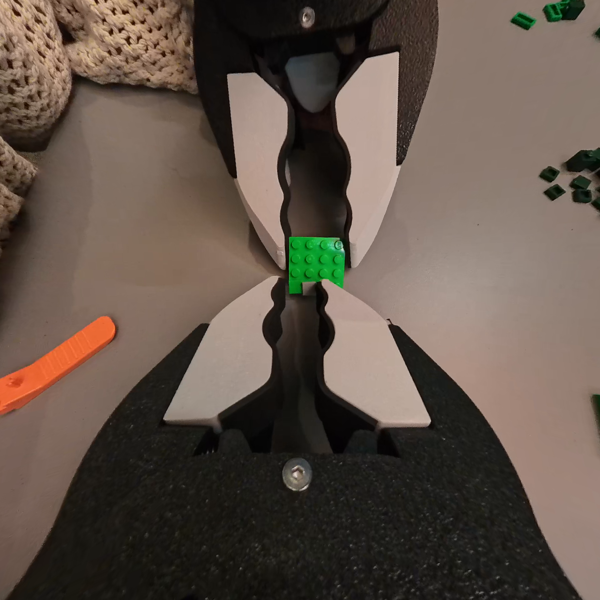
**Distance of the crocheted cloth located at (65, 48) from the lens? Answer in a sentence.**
The crocheted cloth located at (65, 48) sits about 7.6 in away.

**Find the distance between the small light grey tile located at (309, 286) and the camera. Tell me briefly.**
Approximately 5.6 in.

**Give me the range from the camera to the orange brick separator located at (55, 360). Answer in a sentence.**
The camera is 5.6 in from the orange brick separator located at (55, 360).

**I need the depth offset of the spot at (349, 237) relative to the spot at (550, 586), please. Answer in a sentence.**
The spot at (349, 237) sits 3.6 in further back.

